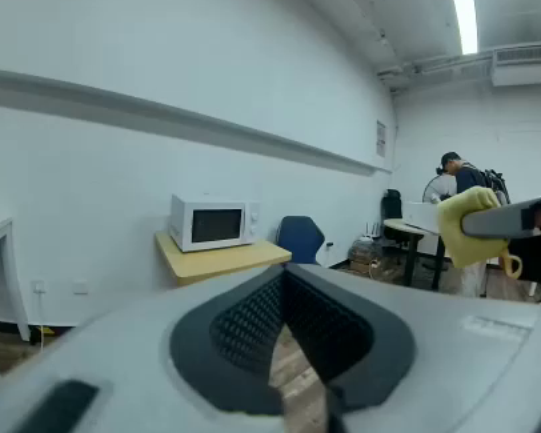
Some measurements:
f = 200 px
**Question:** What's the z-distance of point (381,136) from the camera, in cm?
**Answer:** The depth is 275.5 cm.

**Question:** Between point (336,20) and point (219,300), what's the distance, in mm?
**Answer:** Roughly 2842 mm in a straight line.

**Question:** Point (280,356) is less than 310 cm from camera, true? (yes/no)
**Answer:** Yes.

